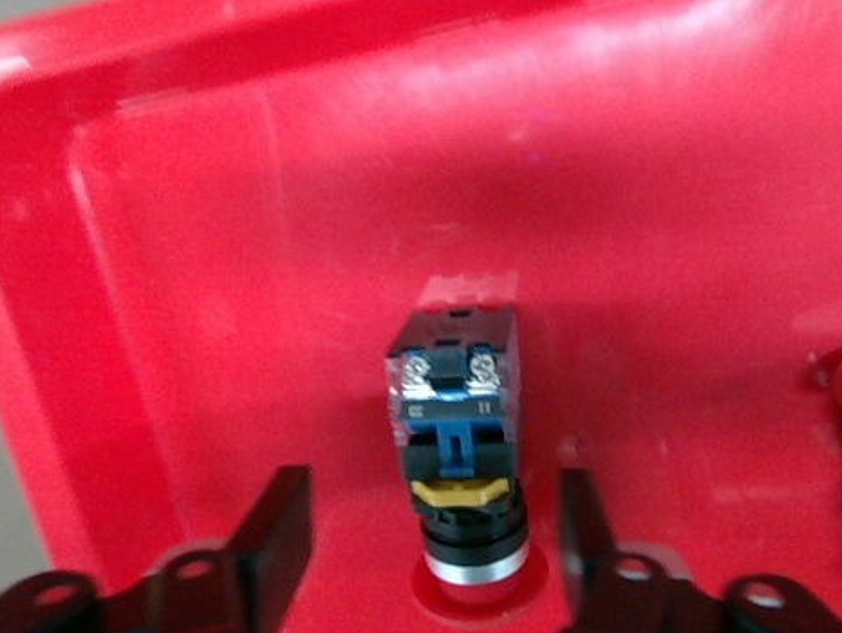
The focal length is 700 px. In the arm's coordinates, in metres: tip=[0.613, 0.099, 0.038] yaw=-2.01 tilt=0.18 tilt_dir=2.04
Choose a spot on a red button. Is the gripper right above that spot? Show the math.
Red button: pixel (458, 456)
Where the gripper would land: (439, 481)
Error right in the image ≈ 0.004 m
Error up in the image ≈ 0.005 m
Image right, in the arm's axes = (cos(yaw), sin(yaw)) = (cos(-2.01), sin(-2.01)) = (-0.425, -0.905)
Image up, in the arm's axes = (-sin(yaw), cos(yaw)) = (0.905, -0.425)
Move = error right × image right + error up × image up = 0.004 × (-0.425, -0.905) + 0.005 × (0.905, -0.425) = (0.003, -0.006) m
Target = tip + move = (0.613, 0.099) + (0.003, -0.006) = (0.616, 0.093) m
Length of the move = √(0.003² + (-0.006)²) = 0.007 m
Lined up (within 0.02 m)? 0.007 < 0.02, so yes
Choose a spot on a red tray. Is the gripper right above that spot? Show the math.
Red tray: pixel (2, 321)
Where the gripper would land: (439, 481)
Error right in the image ≈ -0.114 m
Error up in the image ≈ 0.038 m
Image right, in the arm's axes = (cos(yaw), sin(yaw)) = (cos(-2.01), sin(-2.01)) = (-0.425, -0.905)
Image up, in the arm's axes = (-sin(yaw), cos(yaw)) = (0.905, -0.425)
Move = error right × image right + error up × image up = -0.114 × (-0.425, -0.905) + 0.038 × (0.905, -0.425) = (0.083, 0.087) m
Target = tip + move = (0.613, 0.099) + (0.083, 0.087) = (0.696, 0.186) m
Length of the move = √(0.083² + 0.087²) = 0.120 m
Lined up (within 0.02 m)? 0.120 ≥ 0.02, so no
